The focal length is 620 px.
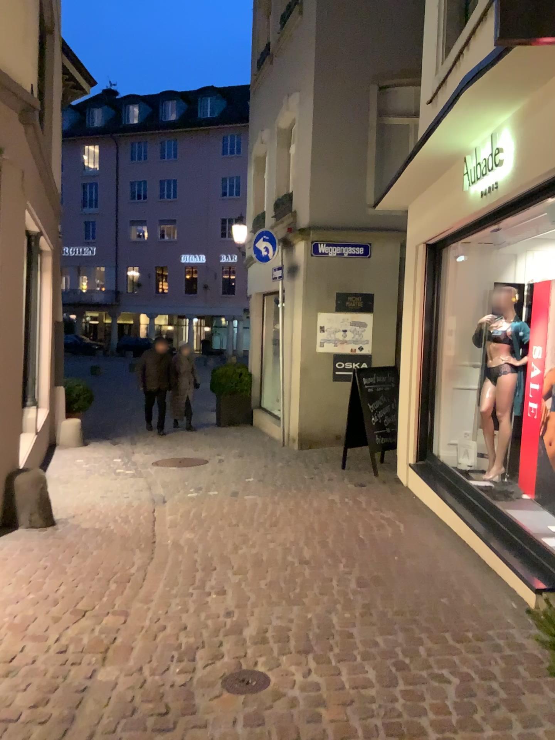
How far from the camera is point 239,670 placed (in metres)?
2.67

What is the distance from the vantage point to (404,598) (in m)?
3.46

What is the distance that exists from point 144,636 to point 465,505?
295 cm

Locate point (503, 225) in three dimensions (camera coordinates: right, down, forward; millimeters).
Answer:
(1736, -1045, 4719)

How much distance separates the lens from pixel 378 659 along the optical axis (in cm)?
275

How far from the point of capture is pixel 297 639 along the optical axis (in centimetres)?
296

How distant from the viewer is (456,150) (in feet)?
14.3

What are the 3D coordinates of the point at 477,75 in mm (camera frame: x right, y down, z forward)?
(1011, -1445, 3105)

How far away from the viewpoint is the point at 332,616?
10.6 feet

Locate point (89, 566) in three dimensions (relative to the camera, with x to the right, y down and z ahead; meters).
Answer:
(-1.19, 1.31, 3.94)

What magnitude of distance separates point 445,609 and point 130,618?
5.45ft

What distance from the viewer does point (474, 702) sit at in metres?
2.41

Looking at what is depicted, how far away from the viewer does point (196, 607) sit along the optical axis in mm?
3357

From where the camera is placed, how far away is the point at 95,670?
8.71 feet
